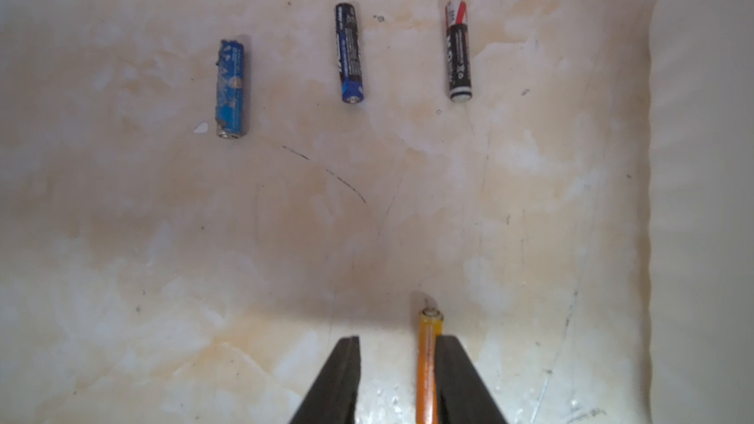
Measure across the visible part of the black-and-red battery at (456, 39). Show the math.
Physical size ≈ 4.4 cm
Edges: (454, 0), (460, 100)
Size in the image = sqrt((460 - 454)^2 + (100 - 0)^2) = 100 px
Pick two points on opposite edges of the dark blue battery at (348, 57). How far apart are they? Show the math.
Physical size ≈ 4.5 cm
Edges: (344, 2), (353, 103)
Size in the image = sqrt((353 - 344)^2 + (103 - 2)^2) = 101 px
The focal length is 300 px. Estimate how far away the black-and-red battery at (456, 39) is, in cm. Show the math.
Distance from the camera = focal length * physical size / size in the image = 300 * 4.4 / 100 = 13.2 cm
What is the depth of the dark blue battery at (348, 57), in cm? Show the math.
Distance from the camera = focal length * physical size / size in the image = 300 * 4.5 / 101 = 13.4 cm
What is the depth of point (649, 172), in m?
0.14
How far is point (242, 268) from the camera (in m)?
0.14
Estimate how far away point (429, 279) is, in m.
0.14
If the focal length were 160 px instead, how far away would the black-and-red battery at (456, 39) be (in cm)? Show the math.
Distance from the camera = focal length * physical size / size in the image = 160 * 4.4 / 100 = 7.0 cm
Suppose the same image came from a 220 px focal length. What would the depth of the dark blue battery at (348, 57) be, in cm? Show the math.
Distance from the camera = focal length * physical size / size in the image = 220 * 4.5 / 101 = 9.8 cm
